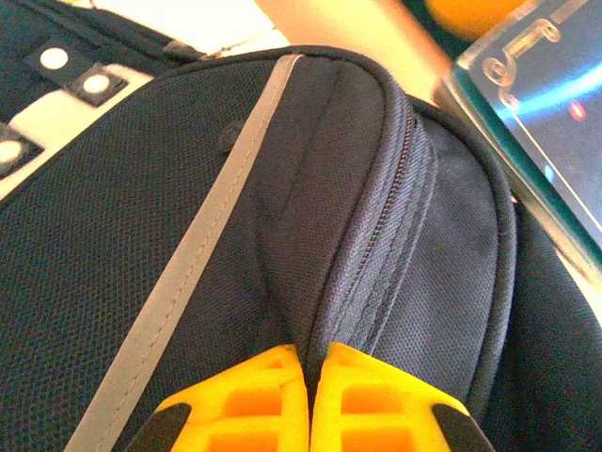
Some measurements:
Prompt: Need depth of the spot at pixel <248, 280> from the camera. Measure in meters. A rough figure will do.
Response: 0.11 meters

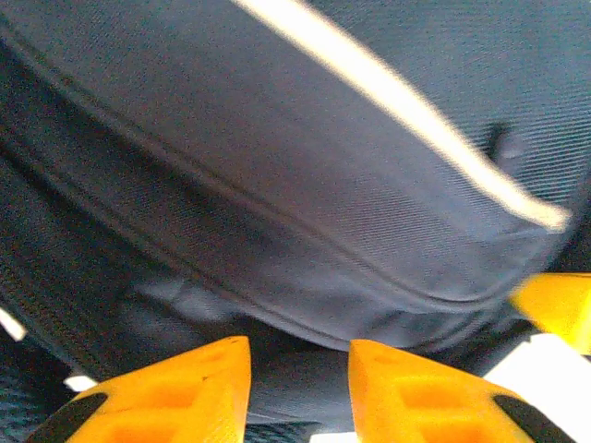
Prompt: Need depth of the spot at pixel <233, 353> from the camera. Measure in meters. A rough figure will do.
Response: 0.08 meters

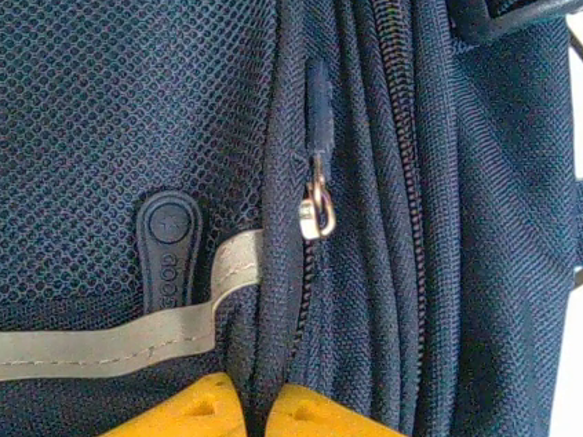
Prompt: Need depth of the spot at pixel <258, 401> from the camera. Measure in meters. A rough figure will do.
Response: 0.08 meters

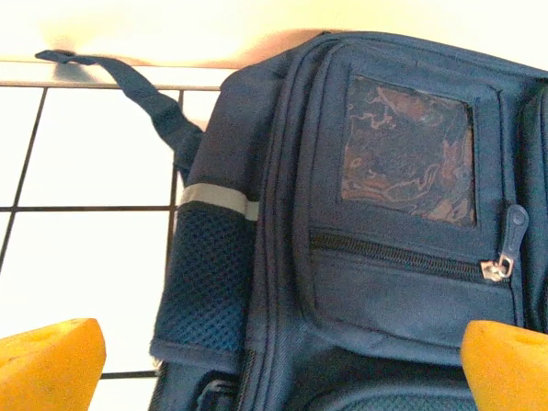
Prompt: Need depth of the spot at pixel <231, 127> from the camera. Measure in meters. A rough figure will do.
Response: 0.21 meters

